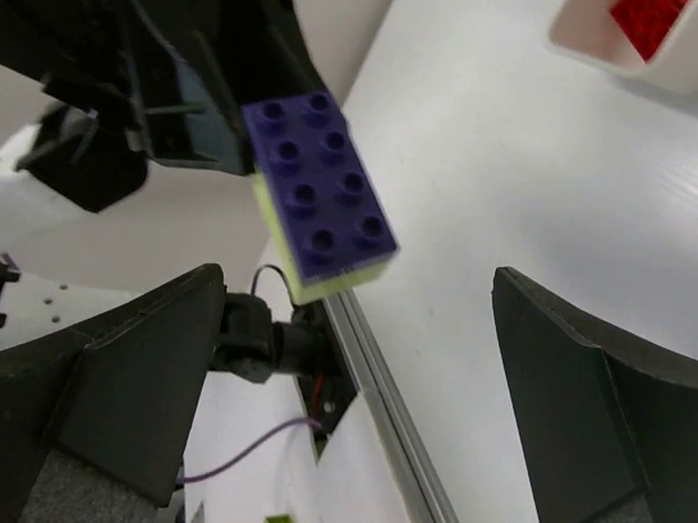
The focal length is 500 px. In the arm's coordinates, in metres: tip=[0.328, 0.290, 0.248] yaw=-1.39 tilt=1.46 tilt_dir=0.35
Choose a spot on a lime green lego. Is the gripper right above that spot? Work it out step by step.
Lime green lego: at (306, 293)
Going straight down, the gripper lands at: (355, 276)
Offset right in the image ≈ -0.017 m
Offset up in the image ≈ -0.002 m
Image right, in the arm's axes = (cos(yaw), sin(yaw)) = (cos(-1.39), sin(-1.39)) = (0.180, -0.984)
Image up, in the arm's axes = (-sin(yaw), cos(yaw)) = (0.984, 0.180)
Move = offset right × image right + offset up × image up = -0.017 × (0.180, -0.984) + (-0.002) × (0.984, 0.180) = (-0.005, 0.016) m
Goal = tip + move = (0.328, 0.290) + (-0.005, 0.016) = (0.323, 0.306) m
Length of the move = √((-0.005)² + 0.016²) = 0.017 m
Lined up (within 0.02 m)? 0.017 < 0.02, so yes
